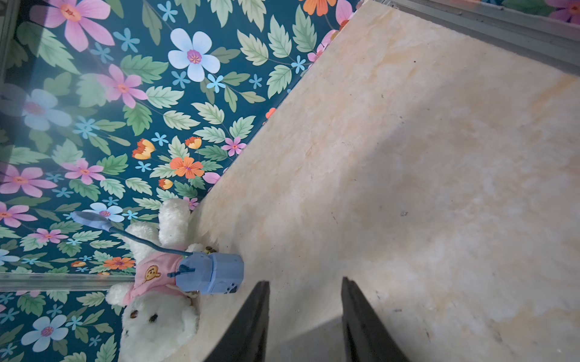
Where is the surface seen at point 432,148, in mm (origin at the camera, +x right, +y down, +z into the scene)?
(145, -28, 222)

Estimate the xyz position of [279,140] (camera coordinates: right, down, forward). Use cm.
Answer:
(-4.1, -7.1, 42.7)

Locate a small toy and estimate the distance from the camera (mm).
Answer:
[213,277], 326 mm

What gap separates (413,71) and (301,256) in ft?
0.917

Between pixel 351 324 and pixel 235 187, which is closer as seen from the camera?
pixel 351 324

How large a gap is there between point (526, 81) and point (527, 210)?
0.114 m

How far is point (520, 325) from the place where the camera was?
0.472ft

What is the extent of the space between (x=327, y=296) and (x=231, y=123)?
0.412 meters

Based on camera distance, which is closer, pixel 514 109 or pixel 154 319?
pixel 514 109

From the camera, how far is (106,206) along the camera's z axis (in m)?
0.547

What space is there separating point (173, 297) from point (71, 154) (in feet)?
1.176

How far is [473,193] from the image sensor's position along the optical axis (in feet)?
0.608

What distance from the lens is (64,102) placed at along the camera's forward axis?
370 millimetres

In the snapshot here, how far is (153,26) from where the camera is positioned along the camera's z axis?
34.4cm

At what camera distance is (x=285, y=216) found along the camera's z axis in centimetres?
34.0

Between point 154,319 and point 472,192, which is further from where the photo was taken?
point 154,319

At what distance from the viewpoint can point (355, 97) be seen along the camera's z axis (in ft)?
1.062

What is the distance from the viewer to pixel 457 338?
0.162 metres
